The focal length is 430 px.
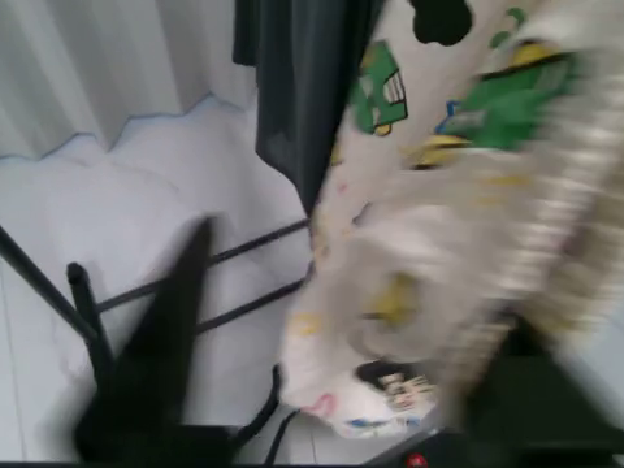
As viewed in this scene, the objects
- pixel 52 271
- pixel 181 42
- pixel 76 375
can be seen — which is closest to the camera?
pixel 76 375

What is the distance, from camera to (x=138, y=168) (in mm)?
1105

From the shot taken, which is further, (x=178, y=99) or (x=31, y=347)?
(x=178, y=99)

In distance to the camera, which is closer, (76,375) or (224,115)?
(76,375)

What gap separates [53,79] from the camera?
991mm

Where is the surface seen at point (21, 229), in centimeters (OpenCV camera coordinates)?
(-70.0, -1.1, 96.0)

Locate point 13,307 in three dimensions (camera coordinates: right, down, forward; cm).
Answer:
(-63.3, 15.6, 84.4)

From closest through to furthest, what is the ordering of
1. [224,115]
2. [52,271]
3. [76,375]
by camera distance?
[76,375] < [52,271] < [224,115]

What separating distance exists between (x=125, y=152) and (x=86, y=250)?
0.323 metres

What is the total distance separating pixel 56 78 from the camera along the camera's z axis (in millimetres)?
986

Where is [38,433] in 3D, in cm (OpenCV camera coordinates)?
(-48.8, 35.7, 71.1)

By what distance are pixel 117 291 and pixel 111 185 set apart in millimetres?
325

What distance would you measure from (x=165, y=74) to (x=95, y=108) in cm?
20.5

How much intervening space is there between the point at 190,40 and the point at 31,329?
80.1 cm

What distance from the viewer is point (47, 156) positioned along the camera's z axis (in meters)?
1.093

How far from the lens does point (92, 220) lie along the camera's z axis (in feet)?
3.256

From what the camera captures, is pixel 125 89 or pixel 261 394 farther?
pixel 125 89

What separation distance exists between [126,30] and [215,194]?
454mm

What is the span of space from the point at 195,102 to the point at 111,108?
0.245 metres

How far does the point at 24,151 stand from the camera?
1058 millimetres

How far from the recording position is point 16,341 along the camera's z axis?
802 millimetres

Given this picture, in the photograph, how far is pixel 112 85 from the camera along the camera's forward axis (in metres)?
1.074

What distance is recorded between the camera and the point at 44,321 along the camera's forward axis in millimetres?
832
